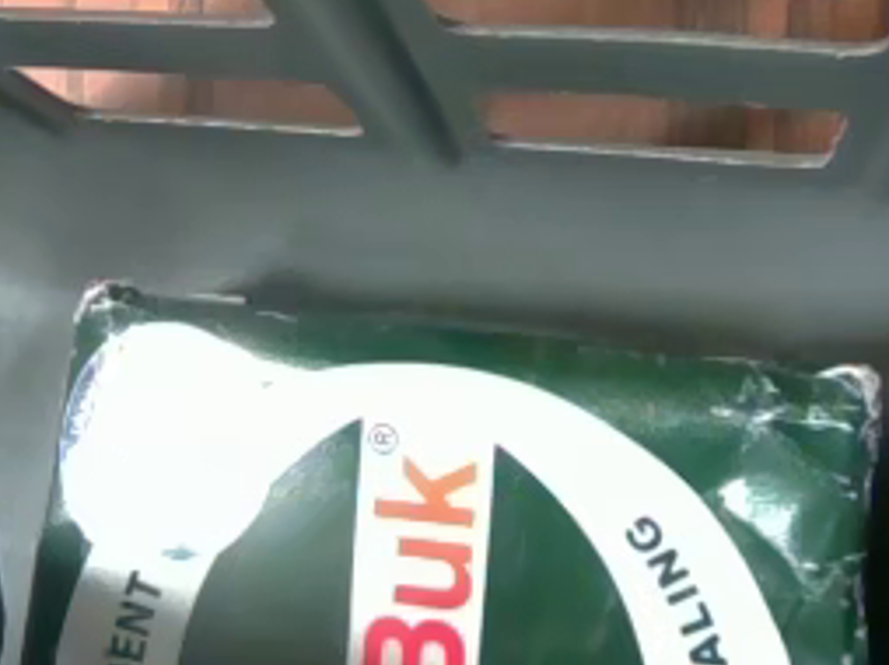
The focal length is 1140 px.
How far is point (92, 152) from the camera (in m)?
0.108
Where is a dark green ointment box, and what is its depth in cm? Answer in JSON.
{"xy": [453, 561], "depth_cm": 8.2}
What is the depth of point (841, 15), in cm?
12.7
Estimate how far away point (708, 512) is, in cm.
7.9
